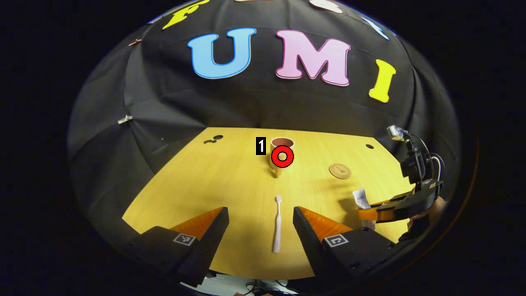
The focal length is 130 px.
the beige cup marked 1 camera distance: 35.5 cm
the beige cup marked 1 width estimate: 7.0 cm
